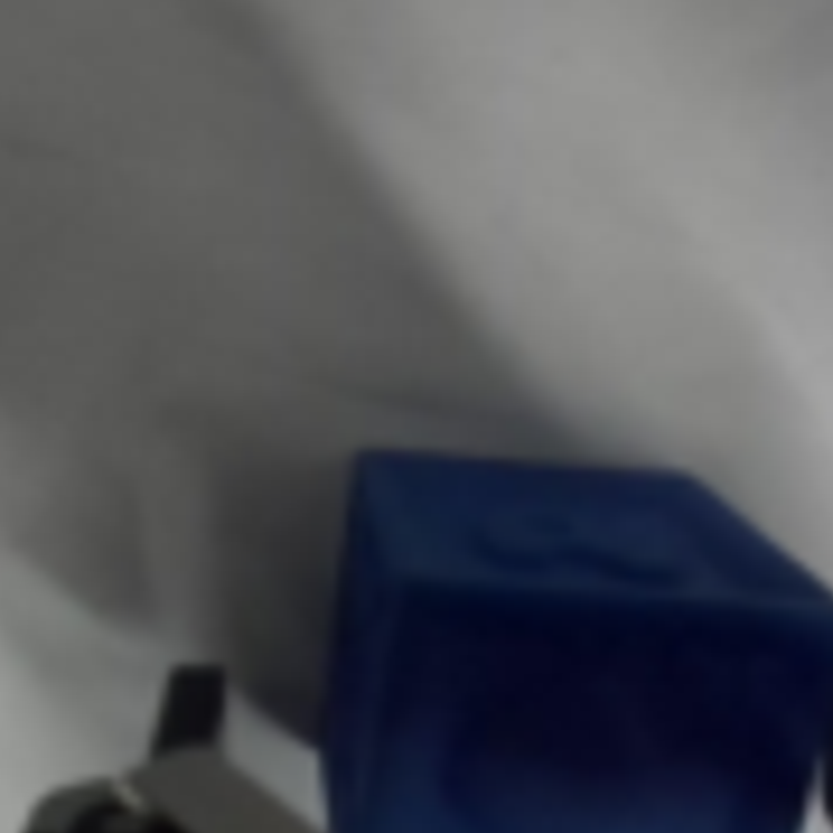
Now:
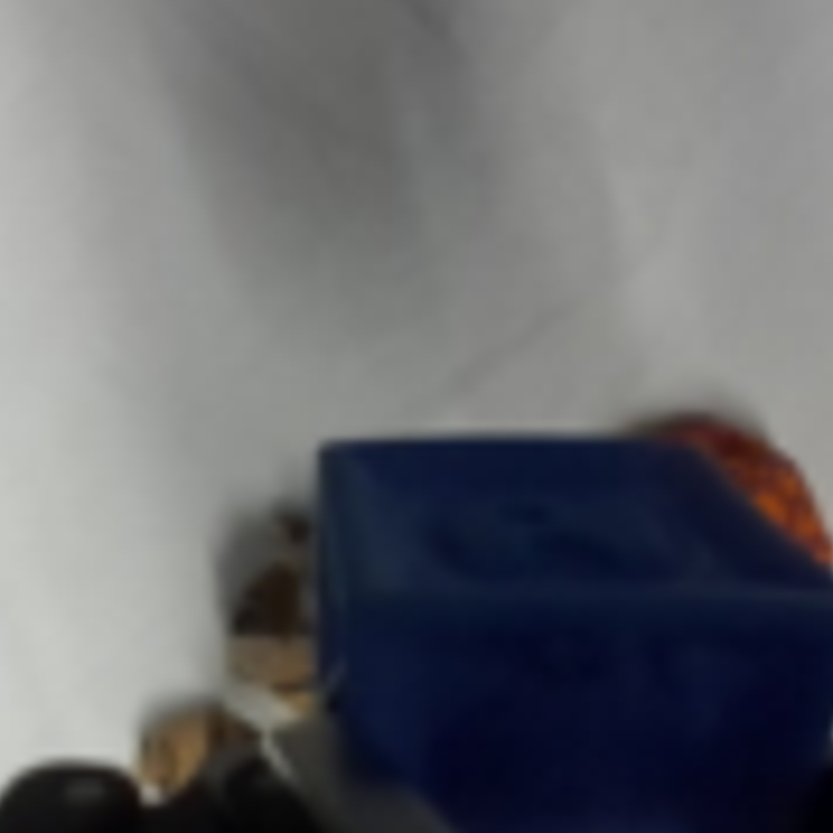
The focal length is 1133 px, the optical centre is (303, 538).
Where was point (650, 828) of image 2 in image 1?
moved
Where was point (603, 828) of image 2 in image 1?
moved
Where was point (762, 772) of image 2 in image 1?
on the gripper
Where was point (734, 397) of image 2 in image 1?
out of view
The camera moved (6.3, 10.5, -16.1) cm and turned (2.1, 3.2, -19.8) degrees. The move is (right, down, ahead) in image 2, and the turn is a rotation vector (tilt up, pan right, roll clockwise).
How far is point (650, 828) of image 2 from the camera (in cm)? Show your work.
Same point in image 1: it moved, so can't triangulate
Estimated depth ≈ 11.8 cm
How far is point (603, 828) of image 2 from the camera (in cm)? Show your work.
Same point in image 1: it moved, so can't triangulate
Estimated depth ≈ 11.7 cm
